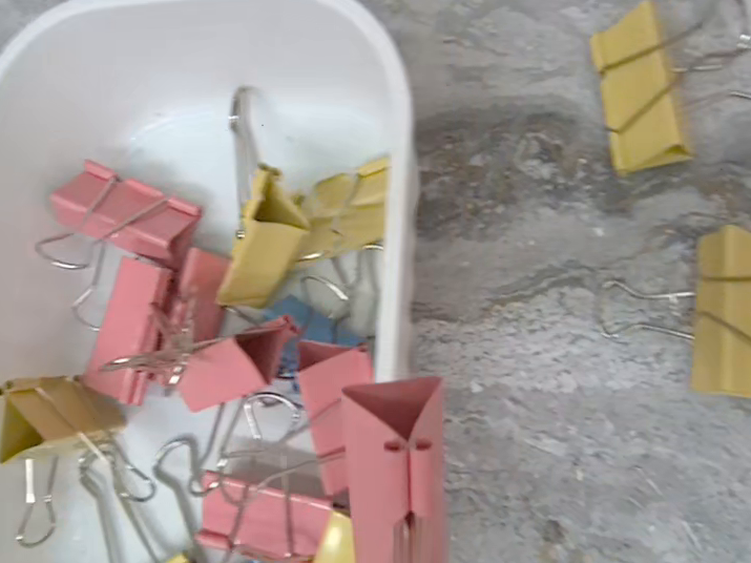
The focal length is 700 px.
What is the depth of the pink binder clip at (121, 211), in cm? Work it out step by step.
Physical span ≈ 5.4 cm
Edges: (62, 186), (190, 241)
Span in pixels = √((190 - 62)² + (241 - 186)²) = 139 px
Distance from the camera = focal length · physical span / span in pixels = 700 · 5.4 / 139 = 27.2 cm
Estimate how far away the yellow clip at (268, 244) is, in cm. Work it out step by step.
Physical span ≈ 4.5 cm
Edges: (249, 307), (284, 193)
Span in pixels = √((284 - 249)² + (307 - 193)²) = 119 px
Distance from the camera = focal length · physical span / span in pixels = 700 · 4.5 / 119 = 26.5 cm
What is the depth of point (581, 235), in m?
0.261
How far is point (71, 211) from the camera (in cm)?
27.6
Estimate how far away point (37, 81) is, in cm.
26.1
